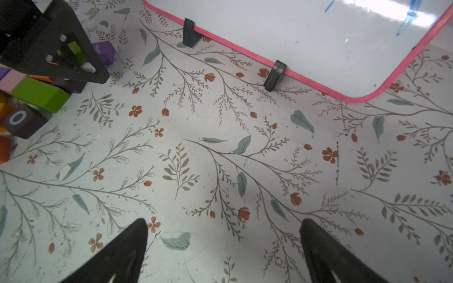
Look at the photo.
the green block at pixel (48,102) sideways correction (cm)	22.1 left
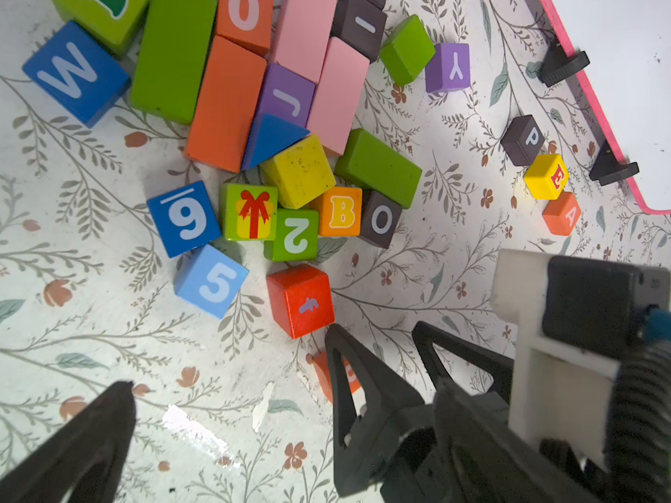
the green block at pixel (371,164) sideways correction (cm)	5.2 right
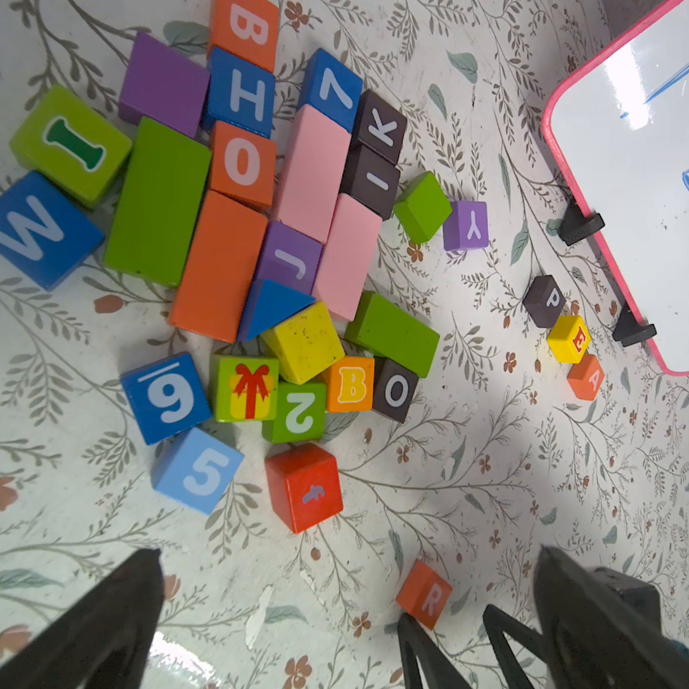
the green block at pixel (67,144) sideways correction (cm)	10.6 left
